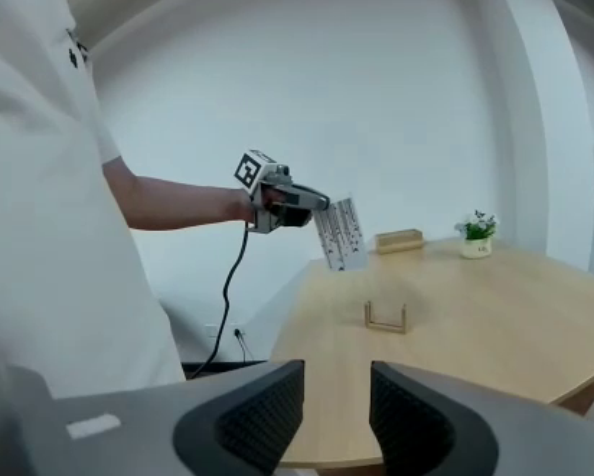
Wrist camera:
- the small wooden card stand at [387, 318] camera range: 48.5 centimeters
